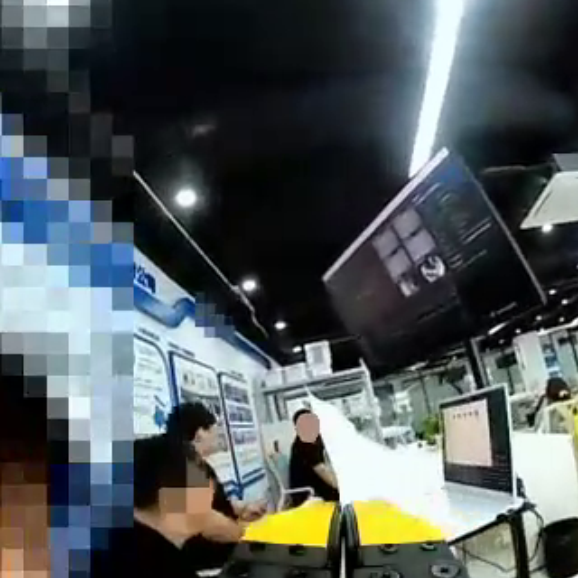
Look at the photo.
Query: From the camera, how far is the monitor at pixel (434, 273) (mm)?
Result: about 795 millimetres
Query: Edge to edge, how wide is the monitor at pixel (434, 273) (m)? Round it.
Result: about 0.34 metres
